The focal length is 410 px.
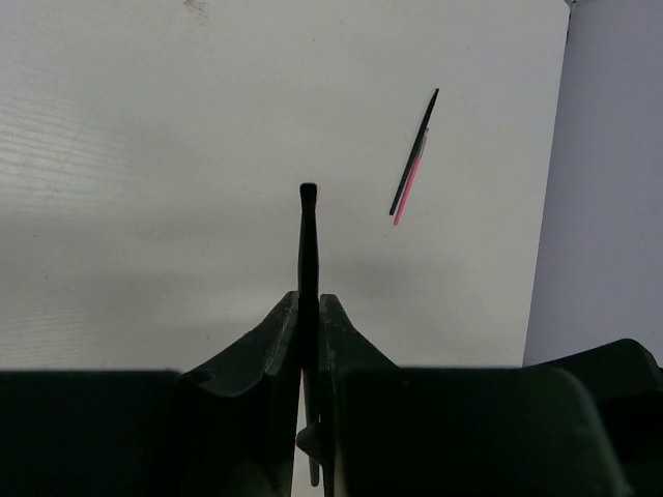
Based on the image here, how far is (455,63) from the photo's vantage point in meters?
0.479

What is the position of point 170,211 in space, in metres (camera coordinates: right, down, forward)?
(-0.112, -0.031, 0.288)

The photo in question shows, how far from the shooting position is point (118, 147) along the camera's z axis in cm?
26.2

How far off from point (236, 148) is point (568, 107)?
66.4 cm

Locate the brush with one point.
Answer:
(308, 233)

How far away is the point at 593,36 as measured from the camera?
2.257 feet

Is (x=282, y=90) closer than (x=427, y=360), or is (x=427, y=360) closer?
(x=282, y=90)

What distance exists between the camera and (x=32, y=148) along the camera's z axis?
23.3 cm

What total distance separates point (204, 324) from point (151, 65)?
7.40 inches

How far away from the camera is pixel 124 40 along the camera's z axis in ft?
0.841

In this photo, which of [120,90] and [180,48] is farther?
[180,48]

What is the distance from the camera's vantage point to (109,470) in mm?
31

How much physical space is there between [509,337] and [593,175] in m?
0.311

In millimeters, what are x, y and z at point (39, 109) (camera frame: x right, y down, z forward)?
(-167, -85, 233)

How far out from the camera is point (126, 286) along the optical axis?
0.275 metres

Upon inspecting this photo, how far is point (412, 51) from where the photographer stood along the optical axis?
0.428 metres

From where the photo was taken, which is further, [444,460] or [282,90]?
[282,90]

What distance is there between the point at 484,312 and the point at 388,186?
276 millimetres
